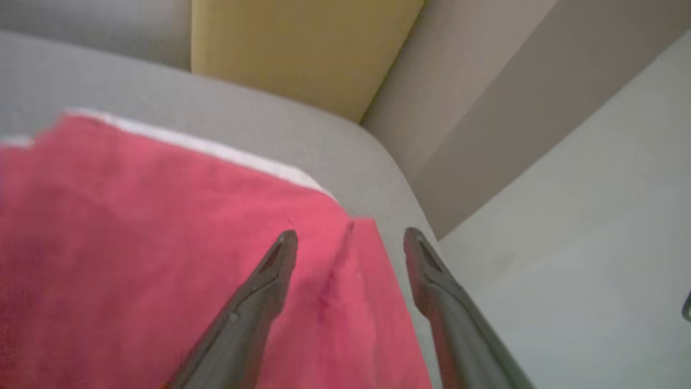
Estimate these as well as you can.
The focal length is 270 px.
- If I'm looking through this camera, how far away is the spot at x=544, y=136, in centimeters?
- It's roughly 41.3 cm from the lens.
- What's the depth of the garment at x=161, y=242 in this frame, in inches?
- Depth: 6.6 in.
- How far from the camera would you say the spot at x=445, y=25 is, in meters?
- 0.394 m or so.
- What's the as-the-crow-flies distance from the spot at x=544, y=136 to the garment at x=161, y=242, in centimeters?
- roughly 51.8 cm
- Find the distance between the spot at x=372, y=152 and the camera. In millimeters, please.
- That's 393 mm.
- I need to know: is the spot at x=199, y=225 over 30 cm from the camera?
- no
